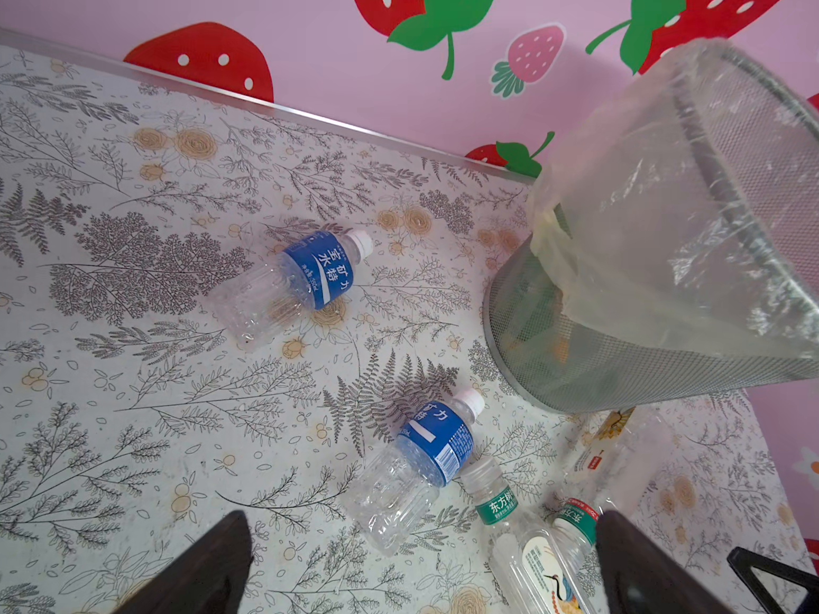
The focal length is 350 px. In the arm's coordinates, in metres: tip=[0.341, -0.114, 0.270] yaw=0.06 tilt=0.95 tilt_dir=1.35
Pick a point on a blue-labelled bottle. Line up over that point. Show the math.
Blue-labelled bottle: at (390, 497)
Spot straight below the gripper: (316, 513)
Offset right in the image ≈ 0.068 m
Offset up in the image ≈ 0.012 m
Image right, in the arm's axes = (cos(yaw), sin(yaw)) = (cos(0.06), sin(0.06)) = (0.998, 0.060)
Image up, in the arm's axes = (-sin(yaw), cos(yaw)) = (-0.060, 0.998)
Move = offset right * image right + offset up * image up = 0.068 * (0.998, 0.060) + 0.012 * (-0.060, 0.998) = (0.067, 0.016) m
Goal = tip + move = (0.341, -0.114) + (0.067, 0.016) = (0.408, -0.098) m
Distance to move = sqrt(0.067^2 + 0.016^2) = 0.069 m
Lined up before moving (within 0.02 m)? 0.069 >= 0.02, so no
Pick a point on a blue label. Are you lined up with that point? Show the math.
Blue label: at (316, 252)
Spot straight below the gripper: (316, 513)
Offset right in the image ≈ -0.033 m
Offset up in the image ≈ 0.205 m
Image right, in the arm's axes = (cos(yaw), sin(yaw)) = (cos(0.06), sin(0.06)) = (0.998, 0.060)
Image up, in the arm's axes = (-sin(yaw), cos(yaw)) = (-0.060, 0.998)
Move = offset right * image right + offset up * image up = -0.033 * (0.998, 0.060) + 0.205 * (-0.060, 0.998) = (-0.045, 0.203) m
Goal = tip + move = (0.341, -0.114) + (-0.045, 0.203) = (0.296, 0.089) m
Distance to move = sqrt((-0.045)^2 + 0.203^2) = 0.208 m
Lined up (within 0.02 m)? 0.208 >= 0.02, so no
